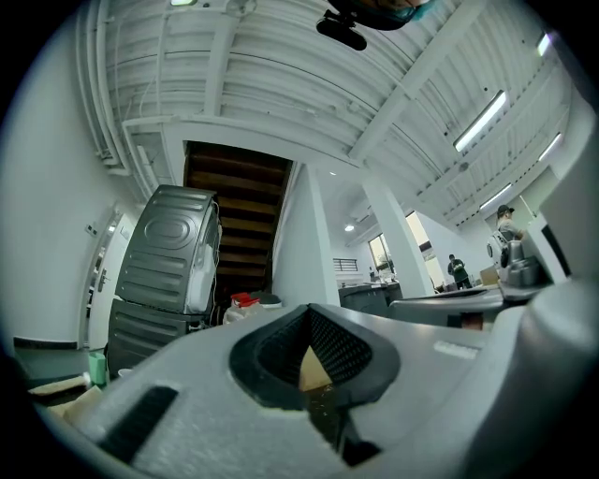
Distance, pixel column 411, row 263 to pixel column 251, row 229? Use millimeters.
Somewhere around 1903 mm.

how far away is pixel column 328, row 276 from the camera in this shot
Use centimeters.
I'd say 92.3 cm.

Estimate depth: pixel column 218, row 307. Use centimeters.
187.3 cm from the camera.

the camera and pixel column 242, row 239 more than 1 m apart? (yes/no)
Yes

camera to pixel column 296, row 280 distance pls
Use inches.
53.9 in from the camera.

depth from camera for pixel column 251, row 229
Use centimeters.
It's 186.6 cm away.

